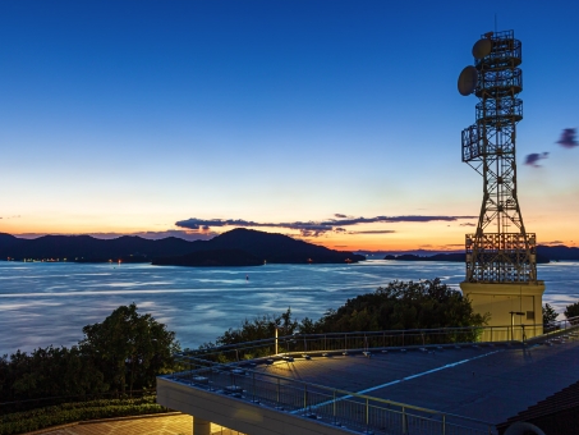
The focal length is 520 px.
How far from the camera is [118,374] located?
1771cm

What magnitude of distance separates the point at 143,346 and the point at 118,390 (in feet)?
5.78

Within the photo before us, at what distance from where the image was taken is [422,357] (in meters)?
14.8

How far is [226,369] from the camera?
11.9 m

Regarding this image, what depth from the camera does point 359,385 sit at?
11.4 meters

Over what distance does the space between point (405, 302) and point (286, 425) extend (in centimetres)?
1603

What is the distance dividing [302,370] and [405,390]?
116 inches

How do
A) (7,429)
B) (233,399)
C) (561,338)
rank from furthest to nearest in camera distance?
(561,338)
(7,429)
(233,399)

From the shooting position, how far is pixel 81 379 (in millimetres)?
16653

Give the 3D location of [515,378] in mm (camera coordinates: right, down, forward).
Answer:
(5067, 3632, 12143)

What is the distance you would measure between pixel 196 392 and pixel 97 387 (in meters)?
8.01

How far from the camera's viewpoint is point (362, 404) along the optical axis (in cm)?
940

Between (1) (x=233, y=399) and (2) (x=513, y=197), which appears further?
(2) (x=513, y=197)

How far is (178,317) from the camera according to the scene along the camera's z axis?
221 ft

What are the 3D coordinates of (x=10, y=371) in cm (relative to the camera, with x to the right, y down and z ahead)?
(-927, 513, 1643)

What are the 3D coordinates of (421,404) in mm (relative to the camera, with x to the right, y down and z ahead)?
(2425, 3487, 9827)

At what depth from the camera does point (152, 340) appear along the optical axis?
1864cm

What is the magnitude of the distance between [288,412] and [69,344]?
4372 centimetres

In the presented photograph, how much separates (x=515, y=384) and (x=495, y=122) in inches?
701

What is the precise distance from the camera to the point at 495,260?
2670cm

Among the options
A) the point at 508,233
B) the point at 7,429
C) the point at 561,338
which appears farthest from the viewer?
the point at 508,233

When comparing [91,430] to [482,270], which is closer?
[91,430]

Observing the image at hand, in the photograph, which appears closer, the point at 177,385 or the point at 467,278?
the point at 177,385
